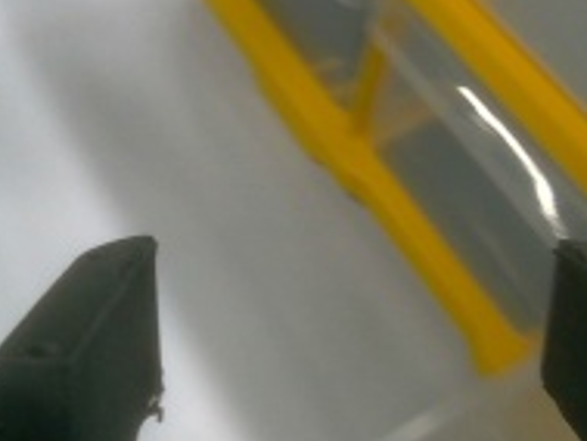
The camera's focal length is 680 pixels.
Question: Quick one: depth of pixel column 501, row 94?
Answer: roughly 20 cm

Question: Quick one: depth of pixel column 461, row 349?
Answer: roughly 28 cm

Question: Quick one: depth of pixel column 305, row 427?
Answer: roughly 25 cm

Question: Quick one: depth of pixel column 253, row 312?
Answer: roughly 27 cm

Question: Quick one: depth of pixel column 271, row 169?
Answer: roughly 31 cm

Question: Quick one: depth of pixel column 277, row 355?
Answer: roughly 26 cm

